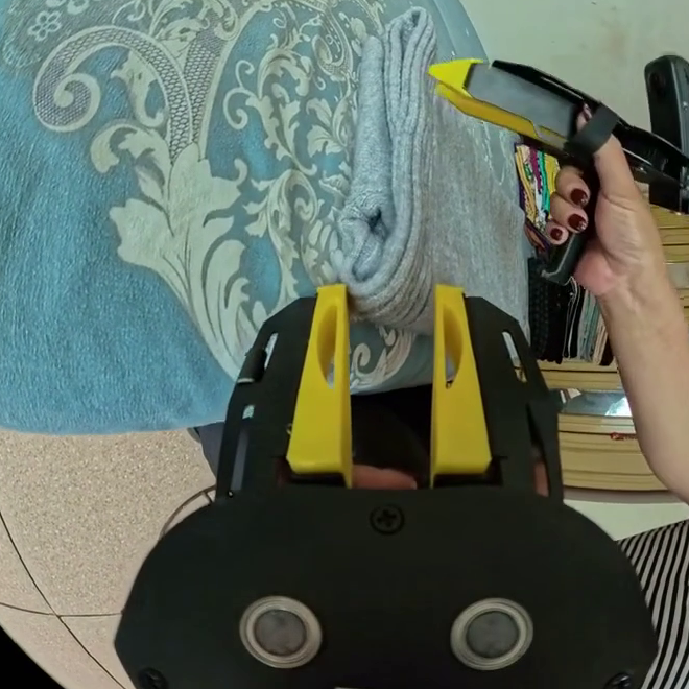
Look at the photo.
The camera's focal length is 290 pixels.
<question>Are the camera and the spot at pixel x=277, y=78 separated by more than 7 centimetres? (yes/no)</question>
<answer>Yes.</answer>
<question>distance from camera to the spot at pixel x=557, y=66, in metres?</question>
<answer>0.452 metres.</answer>
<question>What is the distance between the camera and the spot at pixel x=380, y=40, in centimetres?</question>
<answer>17.4 centimetres.</answer>
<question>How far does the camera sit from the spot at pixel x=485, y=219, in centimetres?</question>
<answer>33.1 centimetres.</answer>
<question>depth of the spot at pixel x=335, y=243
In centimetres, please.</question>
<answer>17.2 centimetres.</answer>
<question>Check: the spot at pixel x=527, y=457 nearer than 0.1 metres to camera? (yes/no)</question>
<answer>Yes.</answer>
